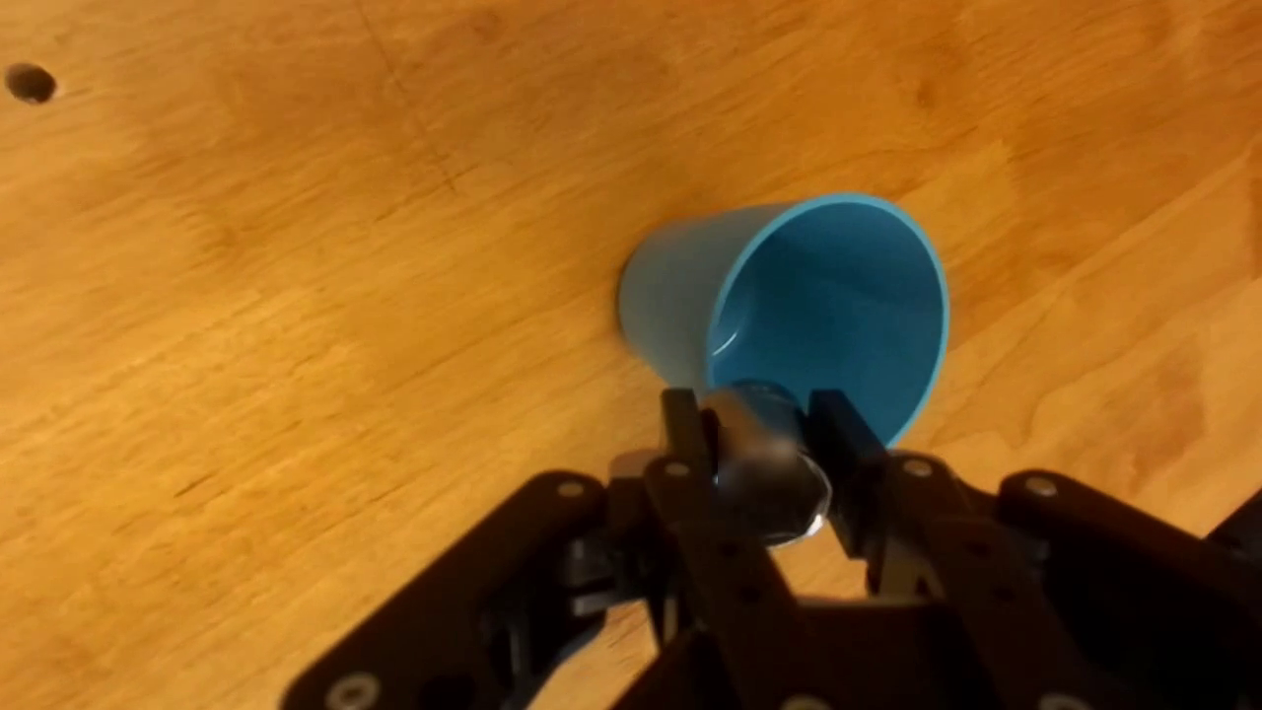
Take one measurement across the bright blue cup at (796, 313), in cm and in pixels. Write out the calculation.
True span ≈ 9.8 cm
Endpoints: (617, 299), (949, 326)
Apparent span = √((949 − 617)² + (326 − 299)²) = 333 px
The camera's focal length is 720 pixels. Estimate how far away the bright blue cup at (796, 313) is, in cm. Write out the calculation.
Distance = focal length × true span ÷ apparent span = 720 × 9.8 ÷ 333 = 21.2 cm
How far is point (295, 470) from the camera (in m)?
0.215
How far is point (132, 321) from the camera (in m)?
0.190
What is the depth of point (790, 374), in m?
0.244
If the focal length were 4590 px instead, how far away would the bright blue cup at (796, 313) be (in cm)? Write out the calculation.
Distance = focal length × true span ÷ apparent span = 4590 × 9.8 ÷ 333 = 135.1 cm
